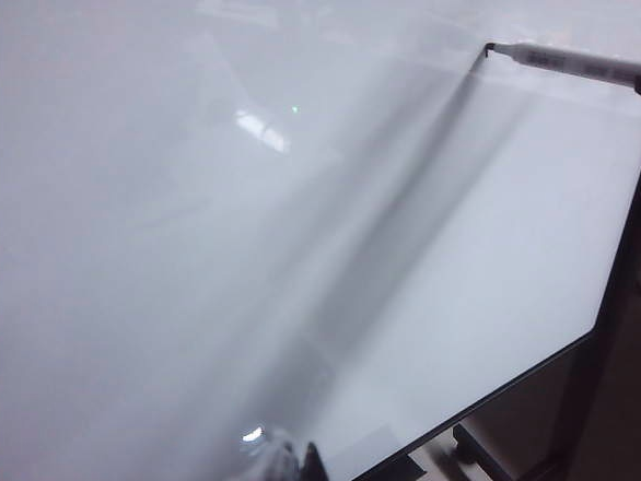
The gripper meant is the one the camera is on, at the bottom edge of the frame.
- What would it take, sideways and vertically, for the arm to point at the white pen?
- Right by 144mm and up by 39mm.
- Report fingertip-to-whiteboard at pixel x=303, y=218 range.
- 252mm.
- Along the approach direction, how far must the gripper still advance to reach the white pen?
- 258mm.
